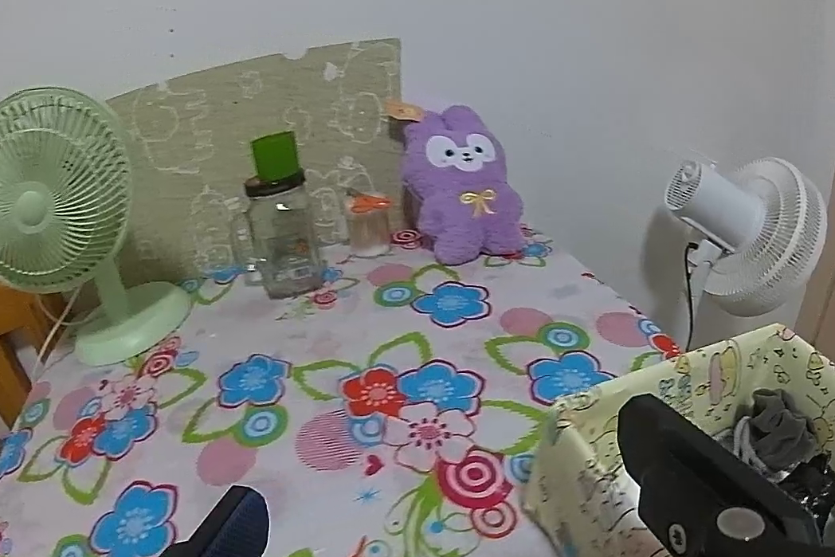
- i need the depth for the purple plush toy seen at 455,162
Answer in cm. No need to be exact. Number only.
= 58
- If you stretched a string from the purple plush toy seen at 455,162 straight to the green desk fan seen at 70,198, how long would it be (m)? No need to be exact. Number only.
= 0.45
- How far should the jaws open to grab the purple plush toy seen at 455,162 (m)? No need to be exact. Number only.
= 0.12
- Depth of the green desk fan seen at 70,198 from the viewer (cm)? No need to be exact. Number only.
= 33
